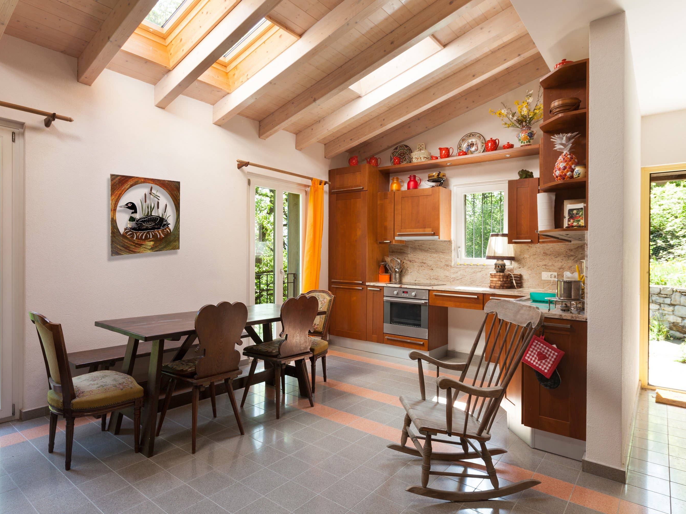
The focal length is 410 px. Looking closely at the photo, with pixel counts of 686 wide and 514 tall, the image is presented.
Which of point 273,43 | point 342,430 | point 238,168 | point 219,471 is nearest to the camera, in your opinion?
point 219,471

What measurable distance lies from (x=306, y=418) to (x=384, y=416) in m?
0.62

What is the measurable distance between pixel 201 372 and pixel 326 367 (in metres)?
2.21

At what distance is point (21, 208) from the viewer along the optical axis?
9.82 ft

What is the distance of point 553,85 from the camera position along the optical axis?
3.00m

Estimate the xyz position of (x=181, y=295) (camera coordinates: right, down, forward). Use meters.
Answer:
(-1.61, 0.39, 4.05)

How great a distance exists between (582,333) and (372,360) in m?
2.87

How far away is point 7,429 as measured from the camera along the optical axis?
9.34 feet

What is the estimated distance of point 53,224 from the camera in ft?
10.3

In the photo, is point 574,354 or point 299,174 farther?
point 299,174

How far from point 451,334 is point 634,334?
2.16m

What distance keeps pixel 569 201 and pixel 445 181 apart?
8.27 ft

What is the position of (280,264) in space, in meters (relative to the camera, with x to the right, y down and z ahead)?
(-0.81, 0.10, 5.26)

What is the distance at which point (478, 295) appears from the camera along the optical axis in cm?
459

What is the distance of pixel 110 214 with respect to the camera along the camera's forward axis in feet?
11.4

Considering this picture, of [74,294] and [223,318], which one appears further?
[74,294]

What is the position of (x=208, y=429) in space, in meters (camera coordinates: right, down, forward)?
(-0.98, 1.26, 2.96)

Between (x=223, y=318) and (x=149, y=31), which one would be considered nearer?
(x=223, y=318)

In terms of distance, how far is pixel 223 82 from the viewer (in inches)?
160

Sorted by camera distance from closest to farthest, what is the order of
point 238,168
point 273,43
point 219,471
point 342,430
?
1. point 219,471
2. point 342,430
3. point 273,43
4. point 238,168

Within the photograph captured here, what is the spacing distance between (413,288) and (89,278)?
11.2 ft

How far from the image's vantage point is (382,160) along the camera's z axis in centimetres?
602

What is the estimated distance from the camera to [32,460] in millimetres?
2430
